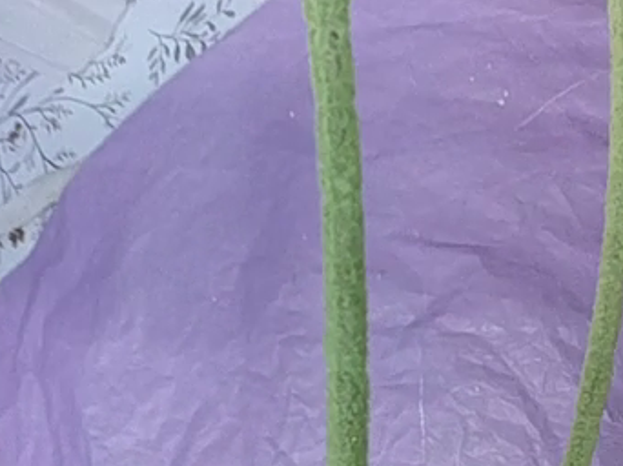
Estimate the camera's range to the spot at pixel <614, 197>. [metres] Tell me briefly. Looks like 0.167m.
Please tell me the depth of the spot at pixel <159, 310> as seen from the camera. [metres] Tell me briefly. Maybe 0.253m.
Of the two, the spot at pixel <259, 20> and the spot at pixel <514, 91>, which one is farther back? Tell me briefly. The spot at pixel <259, 20> is the farther one.
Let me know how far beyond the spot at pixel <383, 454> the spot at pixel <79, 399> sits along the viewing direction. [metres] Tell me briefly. Something like 0.082m.
